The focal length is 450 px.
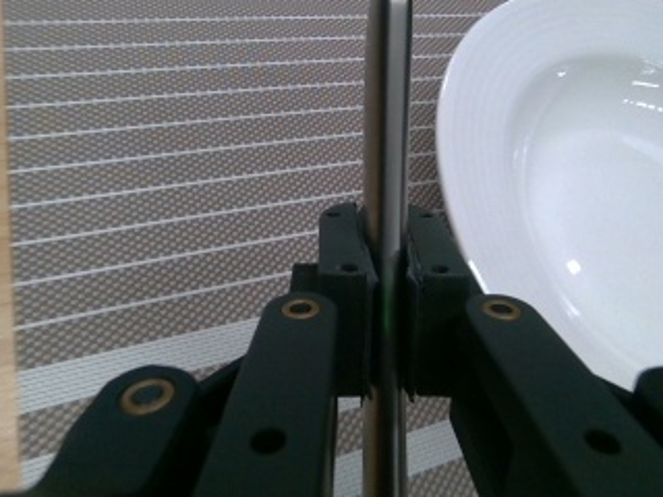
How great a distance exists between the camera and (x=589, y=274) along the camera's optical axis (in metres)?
0.165

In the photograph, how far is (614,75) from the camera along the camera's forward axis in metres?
0.191

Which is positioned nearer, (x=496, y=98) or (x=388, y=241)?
(x=388, y=241)

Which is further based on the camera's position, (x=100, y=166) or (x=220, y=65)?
(x=220, y=65)

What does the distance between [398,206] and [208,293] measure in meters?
0.079

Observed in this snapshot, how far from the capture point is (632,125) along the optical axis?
7.76 inches

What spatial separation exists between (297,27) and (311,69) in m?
0.023

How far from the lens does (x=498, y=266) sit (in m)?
0.125

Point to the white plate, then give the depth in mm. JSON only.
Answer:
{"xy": [630, 195], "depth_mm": 184}

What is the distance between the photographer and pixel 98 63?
167mm

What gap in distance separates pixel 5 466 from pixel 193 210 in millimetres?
85

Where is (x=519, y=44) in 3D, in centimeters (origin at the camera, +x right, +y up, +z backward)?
(7.2, 7.8, -17.0)

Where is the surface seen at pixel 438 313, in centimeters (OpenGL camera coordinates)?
(1.9, -1.1, -7.9)

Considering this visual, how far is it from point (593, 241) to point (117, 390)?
0.568 ft

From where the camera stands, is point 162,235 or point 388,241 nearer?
point 388,241

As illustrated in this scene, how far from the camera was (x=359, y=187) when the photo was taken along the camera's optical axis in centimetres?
16.7

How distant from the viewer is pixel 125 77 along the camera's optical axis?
16.7cm

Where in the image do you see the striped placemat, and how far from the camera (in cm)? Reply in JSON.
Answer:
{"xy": [166, 156], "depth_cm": 15.7}

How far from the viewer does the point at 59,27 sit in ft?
0.559
